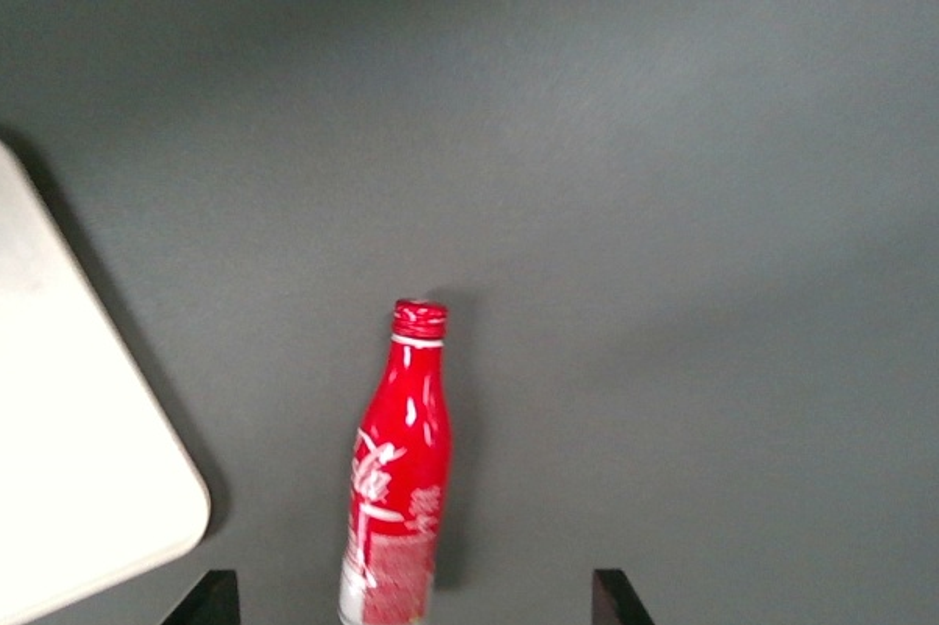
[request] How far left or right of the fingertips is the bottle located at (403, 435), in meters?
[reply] Left by 0.013 m
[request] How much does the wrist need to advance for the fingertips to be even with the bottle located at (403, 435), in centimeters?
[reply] 14.6 cm
